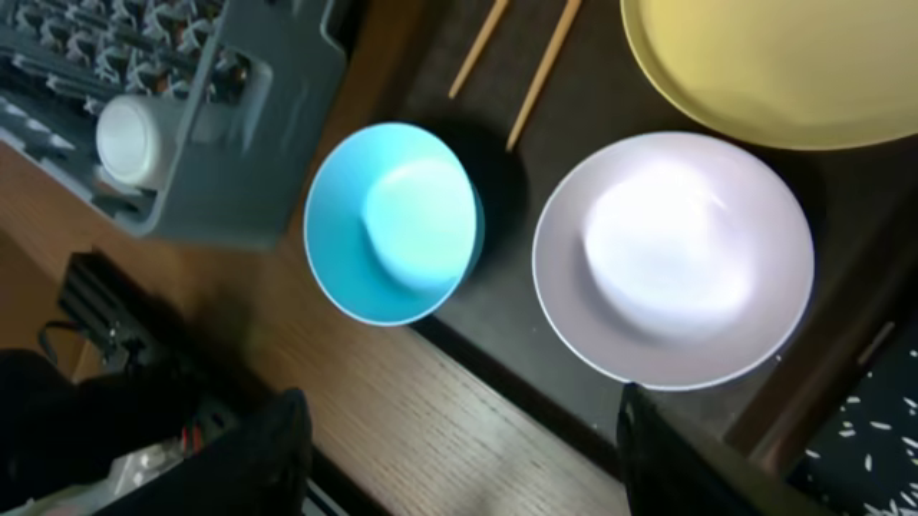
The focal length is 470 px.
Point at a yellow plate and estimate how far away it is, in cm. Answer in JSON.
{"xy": [789, 72], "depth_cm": 23.2}
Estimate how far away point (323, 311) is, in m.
0.355
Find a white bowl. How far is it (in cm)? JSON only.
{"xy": [674, 265], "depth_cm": 25.1}
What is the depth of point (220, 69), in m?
0.287
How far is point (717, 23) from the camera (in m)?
0.246
